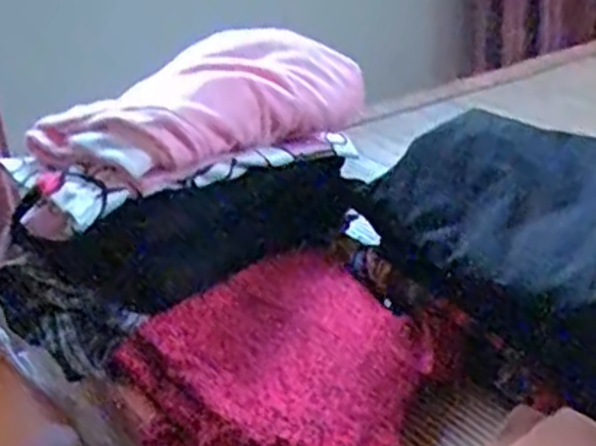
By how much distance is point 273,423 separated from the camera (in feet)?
1.582

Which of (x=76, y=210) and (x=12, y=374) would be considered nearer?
(x=76, y=210)

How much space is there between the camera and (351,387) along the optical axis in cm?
50.9

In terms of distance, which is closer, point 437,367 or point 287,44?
point 437,367

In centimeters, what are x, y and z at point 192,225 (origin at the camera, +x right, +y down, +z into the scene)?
(-8.5, 0.2, 67.3)

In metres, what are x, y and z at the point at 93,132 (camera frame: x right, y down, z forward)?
(-0.148, -0.066, 0.603)

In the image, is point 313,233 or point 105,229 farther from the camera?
point 313,233

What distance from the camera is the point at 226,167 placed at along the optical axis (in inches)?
26.06

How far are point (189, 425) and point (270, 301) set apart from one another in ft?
0.362

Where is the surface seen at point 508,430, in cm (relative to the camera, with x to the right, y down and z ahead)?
(12.9, 12.8, 52.1)

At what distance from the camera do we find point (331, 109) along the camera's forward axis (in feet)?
2.327

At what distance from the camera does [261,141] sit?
0.670 meters

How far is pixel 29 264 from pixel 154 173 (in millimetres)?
118

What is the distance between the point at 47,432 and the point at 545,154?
45.7 cm

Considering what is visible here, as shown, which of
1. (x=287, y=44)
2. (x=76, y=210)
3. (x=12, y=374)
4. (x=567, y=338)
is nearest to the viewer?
(x=567, y=338)

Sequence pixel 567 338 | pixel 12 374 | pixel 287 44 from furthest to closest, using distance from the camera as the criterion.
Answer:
pixel 287 44 → pixel 12 374 → pixel 567 338

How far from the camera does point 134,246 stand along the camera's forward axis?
63.2cm

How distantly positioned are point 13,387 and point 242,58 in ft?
1.110

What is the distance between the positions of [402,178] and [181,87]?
0.638ft

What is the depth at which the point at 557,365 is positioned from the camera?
20.47 inches

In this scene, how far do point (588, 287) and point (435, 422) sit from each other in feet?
0.411

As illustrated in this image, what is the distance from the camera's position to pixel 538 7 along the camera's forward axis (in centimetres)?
169.2

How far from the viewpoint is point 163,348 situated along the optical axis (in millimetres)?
548
